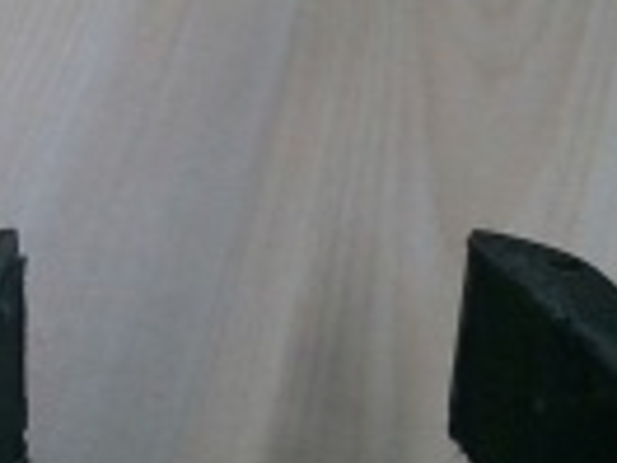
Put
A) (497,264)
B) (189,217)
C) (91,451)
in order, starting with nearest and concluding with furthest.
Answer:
1. (497,264)
2. (91,451)
3. (189,217)

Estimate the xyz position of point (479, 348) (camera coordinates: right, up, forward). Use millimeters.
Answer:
(17, -12, 107)

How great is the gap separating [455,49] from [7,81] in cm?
8.1

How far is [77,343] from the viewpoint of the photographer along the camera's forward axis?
0.155m

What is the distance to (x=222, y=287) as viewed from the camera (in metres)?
0.162

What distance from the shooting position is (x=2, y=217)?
0.545 feet

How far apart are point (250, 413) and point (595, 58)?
9.0 cm

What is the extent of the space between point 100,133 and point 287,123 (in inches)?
1.29

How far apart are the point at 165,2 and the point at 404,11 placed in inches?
1.75

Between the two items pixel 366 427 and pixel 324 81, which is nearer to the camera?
pixel 366 427

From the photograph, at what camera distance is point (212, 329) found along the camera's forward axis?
0.158 metres

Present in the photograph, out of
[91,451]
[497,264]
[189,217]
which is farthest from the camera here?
[189,217]

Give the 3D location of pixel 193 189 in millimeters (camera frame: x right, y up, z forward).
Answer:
(-20, 7, 171)

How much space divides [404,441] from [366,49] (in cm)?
7.4

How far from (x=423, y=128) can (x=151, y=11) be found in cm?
5.6

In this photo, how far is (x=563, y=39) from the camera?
191 millimetres

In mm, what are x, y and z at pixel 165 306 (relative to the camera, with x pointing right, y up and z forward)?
(-23, -12, 159)

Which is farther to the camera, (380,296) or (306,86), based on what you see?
(306,86)

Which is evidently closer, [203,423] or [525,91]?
[203,423]

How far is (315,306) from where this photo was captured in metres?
0.161

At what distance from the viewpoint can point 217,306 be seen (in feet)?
0.524

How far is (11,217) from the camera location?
0.166 metres

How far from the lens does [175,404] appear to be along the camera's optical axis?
0.496 feet
